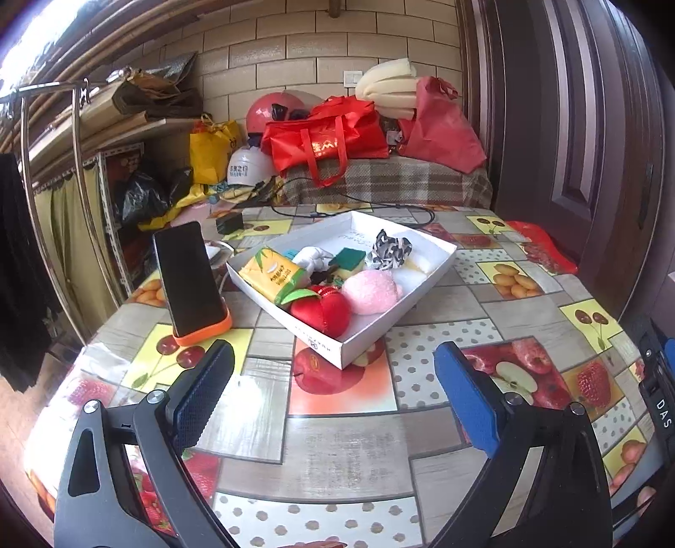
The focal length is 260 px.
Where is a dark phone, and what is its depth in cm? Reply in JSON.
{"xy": [190, 278], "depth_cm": 29.8}
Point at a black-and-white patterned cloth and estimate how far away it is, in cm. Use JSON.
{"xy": [390, 251], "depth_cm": 36.0}
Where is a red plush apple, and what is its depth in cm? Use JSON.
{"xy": [323, 312], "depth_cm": 27.3}
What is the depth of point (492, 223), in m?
0.598
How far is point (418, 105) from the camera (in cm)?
67.9
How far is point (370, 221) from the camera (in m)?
0.514
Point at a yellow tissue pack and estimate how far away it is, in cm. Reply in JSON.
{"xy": [274, 274], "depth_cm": 29.5}
